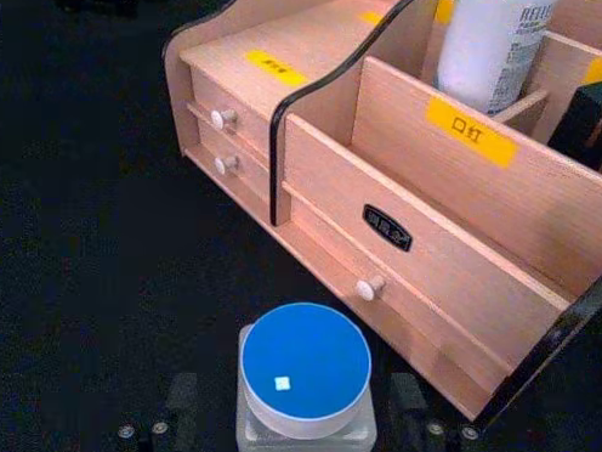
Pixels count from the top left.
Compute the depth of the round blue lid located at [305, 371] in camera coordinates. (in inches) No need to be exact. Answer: roughly 8 inches
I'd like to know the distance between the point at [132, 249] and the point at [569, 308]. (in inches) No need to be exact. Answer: roughly 10 inches
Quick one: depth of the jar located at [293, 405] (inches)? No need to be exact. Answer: roughly 7 inches
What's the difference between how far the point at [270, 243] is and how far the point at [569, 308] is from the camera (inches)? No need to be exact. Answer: roughly 6 inches
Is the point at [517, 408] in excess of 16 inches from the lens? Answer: no
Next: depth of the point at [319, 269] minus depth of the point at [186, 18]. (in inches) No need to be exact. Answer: roughly -10 inches
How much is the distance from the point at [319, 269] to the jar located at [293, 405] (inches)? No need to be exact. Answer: roughly 5 inches
